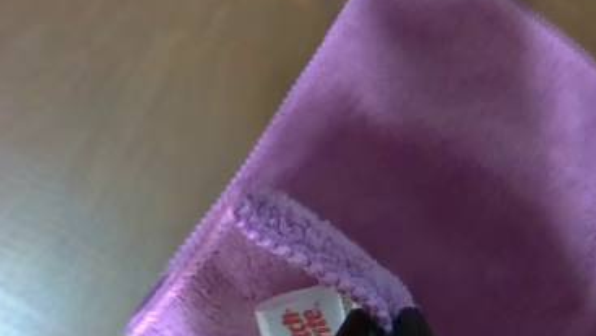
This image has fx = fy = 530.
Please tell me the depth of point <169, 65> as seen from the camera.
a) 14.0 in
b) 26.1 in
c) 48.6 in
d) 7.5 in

d

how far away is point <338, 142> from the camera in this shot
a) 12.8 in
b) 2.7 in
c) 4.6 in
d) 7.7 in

d

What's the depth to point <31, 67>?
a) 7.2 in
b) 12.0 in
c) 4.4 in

a

